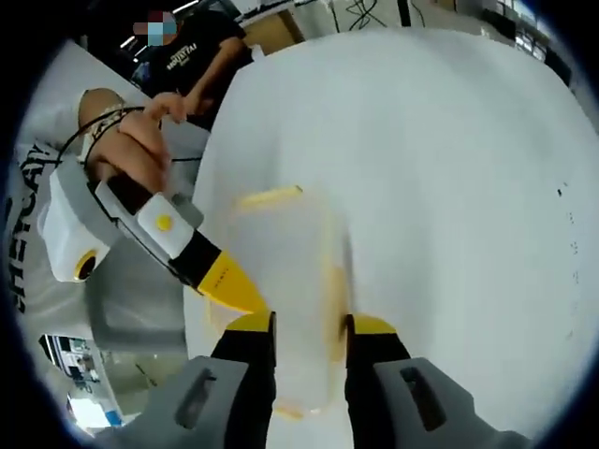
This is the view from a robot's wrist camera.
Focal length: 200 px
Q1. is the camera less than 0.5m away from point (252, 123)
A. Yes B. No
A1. A

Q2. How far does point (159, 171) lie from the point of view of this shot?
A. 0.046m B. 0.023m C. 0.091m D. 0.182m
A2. C

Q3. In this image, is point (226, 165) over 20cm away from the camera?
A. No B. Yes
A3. B

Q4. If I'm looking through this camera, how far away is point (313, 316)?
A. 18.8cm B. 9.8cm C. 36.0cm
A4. A

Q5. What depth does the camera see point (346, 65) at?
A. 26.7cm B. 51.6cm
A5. A

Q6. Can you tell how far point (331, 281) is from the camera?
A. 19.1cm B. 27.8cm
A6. A

